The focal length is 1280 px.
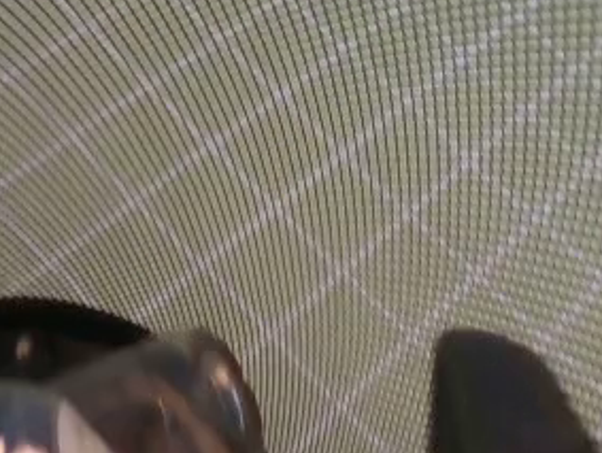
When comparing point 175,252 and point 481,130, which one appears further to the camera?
point 481,130

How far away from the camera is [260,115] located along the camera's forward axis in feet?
1.82

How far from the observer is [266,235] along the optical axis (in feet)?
1.73

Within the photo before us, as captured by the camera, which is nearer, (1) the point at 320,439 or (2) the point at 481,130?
(1) the point at 320,439

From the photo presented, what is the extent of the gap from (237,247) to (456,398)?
0.42m

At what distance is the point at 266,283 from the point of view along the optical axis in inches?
20.32

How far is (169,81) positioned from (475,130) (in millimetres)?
141

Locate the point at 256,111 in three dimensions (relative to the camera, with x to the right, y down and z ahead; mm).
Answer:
(-19, -50, 557)

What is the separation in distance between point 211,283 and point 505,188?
14.8 cm

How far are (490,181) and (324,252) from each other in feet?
0.30

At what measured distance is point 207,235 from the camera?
518 millimetres

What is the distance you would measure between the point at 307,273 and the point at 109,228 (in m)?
0.08

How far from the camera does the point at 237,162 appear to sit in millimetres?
541

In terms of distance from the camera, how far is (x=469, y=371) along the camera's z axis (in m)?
0.10

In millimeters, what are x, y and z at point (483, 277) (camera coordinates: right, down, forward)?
(75, 21, 550)

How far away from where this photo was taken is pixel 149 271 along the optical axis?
0.50m

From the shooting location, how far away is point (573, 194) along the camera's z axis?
1.934 feet

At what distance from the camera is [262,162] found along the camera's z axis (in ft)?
1.79

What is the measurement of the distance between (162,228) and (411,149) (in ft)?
0.41

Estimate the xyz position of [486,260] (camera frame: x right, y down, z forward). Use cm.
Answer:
(7.7, 1.4, 55.5)
